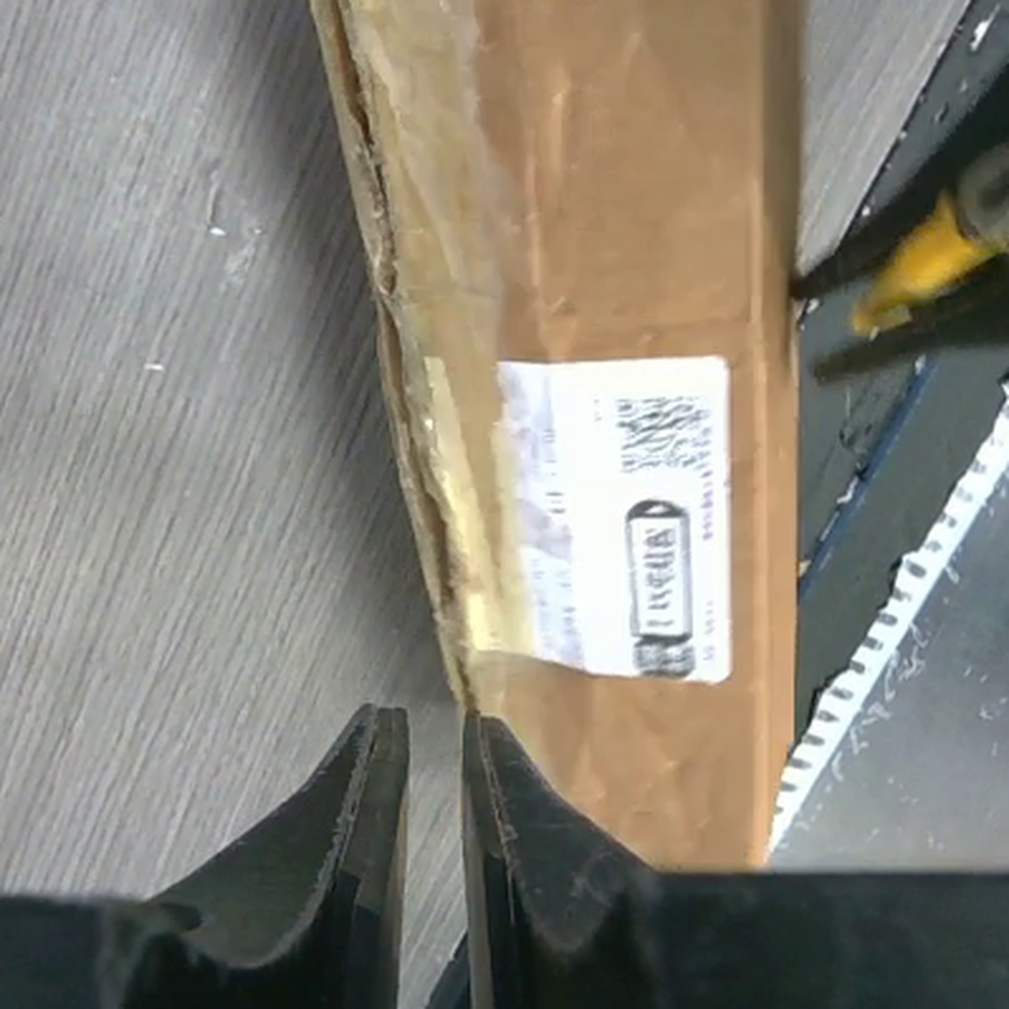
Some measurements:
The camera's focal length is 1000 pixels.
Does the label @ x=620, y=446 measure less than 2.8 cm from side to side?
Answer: No.
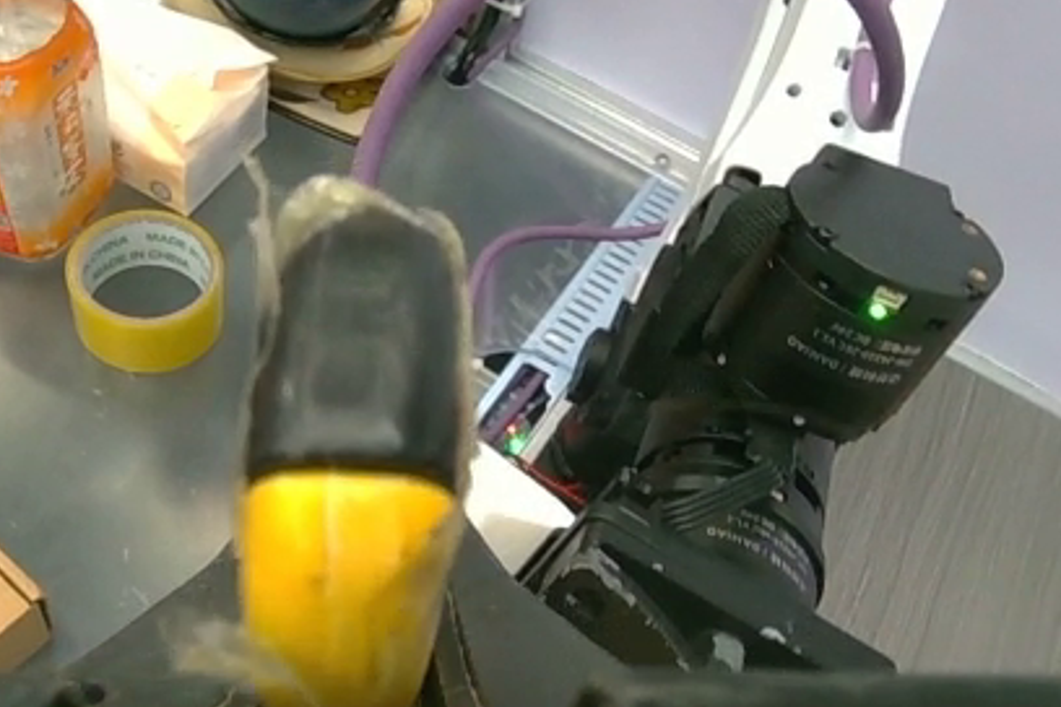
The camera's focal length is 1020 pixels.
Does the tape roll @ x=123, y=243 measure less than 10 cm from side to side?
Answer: Yes.
